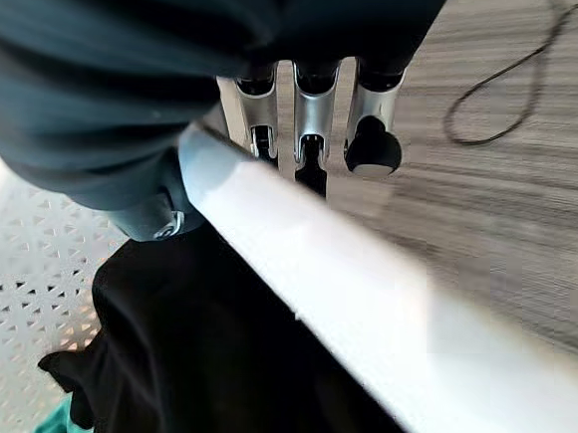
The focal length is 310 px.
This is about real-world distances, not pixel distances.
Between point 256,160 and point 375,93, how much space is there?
0.061 m

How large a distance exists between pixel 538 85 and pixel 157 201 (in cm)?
76.2

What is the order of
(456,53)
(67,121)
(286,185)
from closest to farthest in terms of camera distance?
(67,121) < (286,185) < (456,53)

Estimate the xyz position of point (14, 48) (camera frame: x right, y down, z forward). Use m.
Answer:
(-0.035, -0.022, 0.040)

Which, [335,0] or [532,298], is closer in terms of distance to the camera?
[335,0]

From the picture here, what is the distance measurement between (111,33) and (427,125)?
0.774 meters

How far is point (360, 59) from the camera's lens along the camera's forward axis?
0.307 ft

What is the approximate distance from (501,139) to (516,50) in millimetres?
190

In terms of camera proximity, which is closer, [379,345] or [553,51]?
[379,345]

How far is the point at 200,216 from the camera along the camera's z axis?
0.095 m

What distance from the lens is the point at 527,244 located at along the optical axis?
21.73 inches

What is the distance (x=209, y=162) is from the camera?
0.087m

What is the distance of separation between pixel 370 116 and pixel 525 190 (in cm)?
58.8

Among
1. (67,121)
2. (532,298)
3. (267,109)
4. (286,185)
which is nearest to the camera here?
(67,121)

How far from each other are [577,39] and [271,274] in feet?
2.638

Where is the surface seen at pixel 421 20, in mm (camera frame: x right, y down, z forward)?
(29, -43, 71)

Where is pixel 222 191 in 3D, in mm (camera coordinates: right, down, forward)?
(-18, -7, 84)

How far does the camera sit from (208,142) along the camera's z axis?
91 mm

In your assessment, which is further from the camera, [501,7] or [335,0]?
[501,7]

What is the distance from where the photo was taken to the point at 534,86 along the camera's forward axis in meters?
0.605

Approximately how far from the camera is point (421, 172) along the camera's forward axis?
27.48 inches

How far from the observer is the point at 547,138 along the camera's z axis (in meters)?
0.573

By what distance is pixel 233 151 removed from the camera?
9.1 centimetres
